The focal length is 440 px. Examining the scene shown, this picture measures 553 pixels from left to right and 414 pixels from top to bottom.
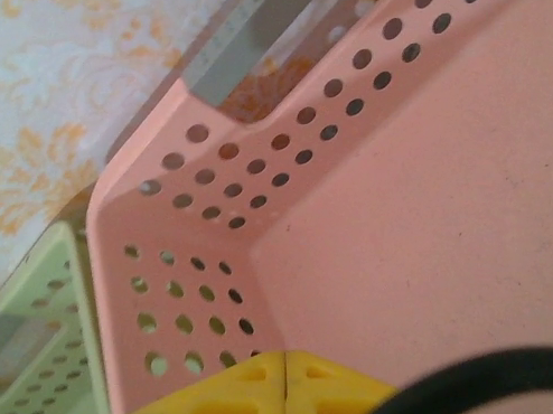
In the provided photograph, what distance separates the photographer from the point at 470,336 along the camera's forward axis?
144 millimetres

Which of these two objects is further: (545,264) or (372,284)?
(372,284)

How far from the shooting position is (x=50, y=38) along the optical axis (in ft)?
0.46

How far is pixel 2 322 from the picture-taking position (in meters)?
0.20

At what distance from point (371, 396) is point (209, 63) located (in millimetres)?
115

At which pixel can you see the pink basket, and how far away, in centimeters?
[459, 165], 16.1 centimeters

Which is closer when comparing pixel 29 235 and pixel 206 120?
pixel 206 120

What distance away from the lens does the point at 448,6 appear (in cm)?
15.6

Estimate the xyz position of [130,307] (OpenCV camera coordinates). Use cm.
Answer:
(-4.9, 3.3, 14.7)

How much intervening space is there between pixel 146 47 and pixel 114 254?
0.244 feet

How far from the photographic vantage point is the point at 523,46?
0.16m

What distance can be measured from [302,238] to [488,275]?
0.262 feet

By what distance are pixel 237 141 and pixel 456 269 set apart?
3.62 inches

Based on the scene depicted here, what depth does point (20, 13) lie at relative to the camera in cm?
13.1

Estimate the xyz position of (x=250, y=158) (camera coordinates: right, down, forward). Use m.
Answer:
(-0.010, -0.019, 0.174)

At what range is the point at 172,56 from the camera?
0.527 ft

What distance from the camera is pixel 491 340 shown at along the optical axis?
0.458 feet

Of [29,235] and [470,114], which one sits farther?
[29,235]
